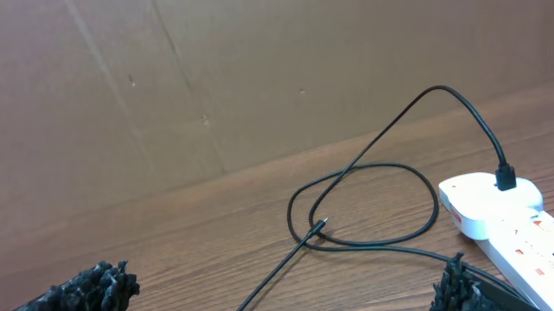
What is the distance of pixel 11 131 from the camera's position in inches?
25.41

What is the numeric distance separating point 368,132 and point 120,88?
47.4cm

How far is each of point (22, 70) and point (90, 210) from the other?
30.4 centimetres

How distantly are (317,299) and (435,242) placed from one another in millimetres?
135

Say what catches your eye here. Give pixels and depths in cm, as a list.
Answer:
- cardboard wall (266, 66): 58.0 cm

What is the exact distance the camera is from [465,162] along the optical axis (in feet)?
1.422

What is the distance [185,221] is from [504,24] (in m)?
0.633

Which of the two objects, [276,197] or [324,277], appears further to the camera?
[276,197]

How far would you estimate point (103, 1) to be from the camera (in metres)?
0.550

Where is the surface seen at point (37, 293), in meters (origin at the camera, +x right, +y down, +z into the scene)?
(-0.361, 0.209, 0.483)

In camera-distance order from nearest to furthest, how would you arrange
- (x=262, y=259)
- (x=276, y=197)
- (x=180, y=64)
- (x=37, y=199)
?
(x=262, y=259) < (x=276, y=197) < (x=180, y=64) < (x=37, y=199)

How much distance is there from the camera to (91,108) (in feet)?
2.042

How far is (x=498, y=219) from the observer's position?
266 millimetres

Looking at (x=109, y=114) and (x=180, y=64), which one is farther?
(x=109, y=114)

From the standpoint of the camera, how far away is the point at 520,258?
24.9 cm

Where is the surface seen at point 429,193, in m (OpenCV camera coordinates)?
(0.192, 0.048, 0.399)

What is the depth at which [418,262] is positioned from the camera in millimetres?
309

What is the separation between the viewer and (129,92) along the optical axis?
608 millimetres
